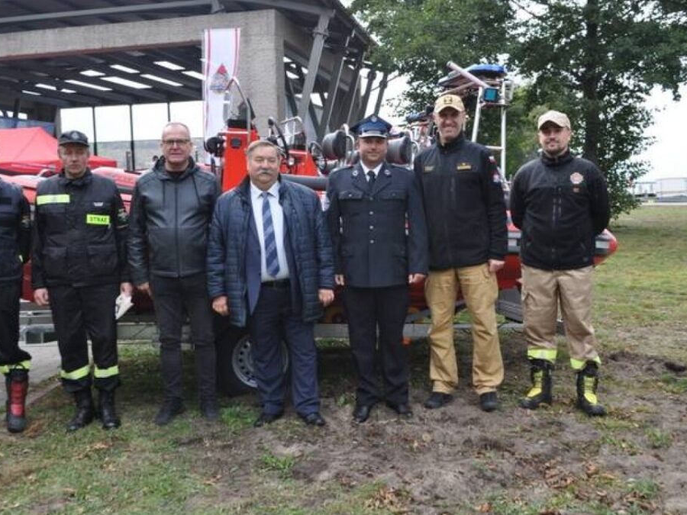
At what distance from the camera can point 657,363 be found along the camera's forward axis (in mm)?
5939

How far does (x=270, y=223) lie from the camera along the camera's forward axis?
448cm

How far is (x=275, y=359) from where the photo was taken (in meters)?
4.69

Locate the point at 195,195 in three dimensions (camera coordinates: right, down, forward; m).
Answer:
(-0.92, -0.38, 4.51)

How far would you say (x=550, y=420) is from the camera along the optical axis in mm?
4556

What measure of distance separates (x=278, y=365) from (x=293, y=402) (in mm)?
279

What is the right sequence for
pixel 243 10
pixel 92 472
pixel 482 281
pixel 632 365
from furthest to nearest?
pixel 243 10 > pixel 632 365 > pixel 482 281 > pixel 92 472

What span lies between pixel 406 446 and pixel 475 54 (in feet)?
53.3

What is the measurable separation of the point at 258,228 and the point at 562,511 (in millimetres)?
2326

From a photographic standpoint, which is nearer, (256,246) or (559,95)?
(256,246)

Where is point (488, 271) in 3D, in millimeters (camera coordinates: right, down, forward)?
(920, 87, 4667)

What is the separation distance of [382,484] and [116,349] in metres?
2.05

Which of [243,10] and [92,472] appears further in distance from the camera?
[243,10]

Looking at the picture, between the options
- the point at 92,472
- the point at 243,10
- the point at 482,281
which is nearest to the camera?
the point at 92,472

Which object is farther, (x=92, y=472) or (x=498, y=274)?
(x=498, y=274)

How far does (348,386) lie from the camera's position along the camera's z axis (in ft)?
18.0

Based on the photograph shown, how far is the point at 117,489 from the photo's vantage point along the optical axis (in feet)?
12.0

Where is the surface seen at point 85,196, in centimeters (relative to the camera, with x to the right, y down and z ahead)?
(-160, -38, 449)

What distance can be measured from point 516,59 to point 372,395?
1721 centimetres

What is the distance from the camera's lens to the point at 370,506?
3399 millimetres

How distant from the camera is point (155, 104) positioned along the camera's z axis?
92.2 ft

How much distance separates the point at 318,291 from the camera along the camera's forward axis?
4.52 metres

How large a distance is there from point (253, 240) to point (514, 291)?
2.34 meters
